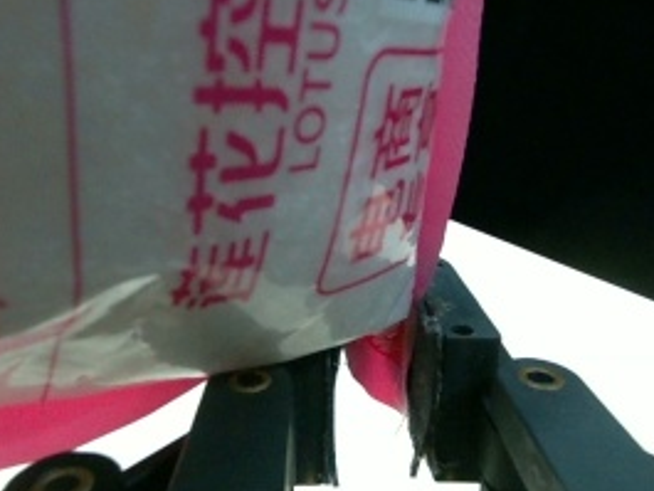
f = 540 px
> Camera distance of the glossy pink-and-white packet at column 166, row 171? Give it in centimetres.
4.8 cm
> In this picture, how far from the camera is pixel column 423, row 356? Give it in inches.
3.1 in
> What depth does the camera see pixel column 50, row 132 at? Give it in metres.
0.042 m
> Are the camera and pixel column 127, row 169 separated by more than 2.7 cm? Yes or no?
yes
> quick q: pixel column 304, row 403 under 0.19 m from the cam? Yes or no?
yes
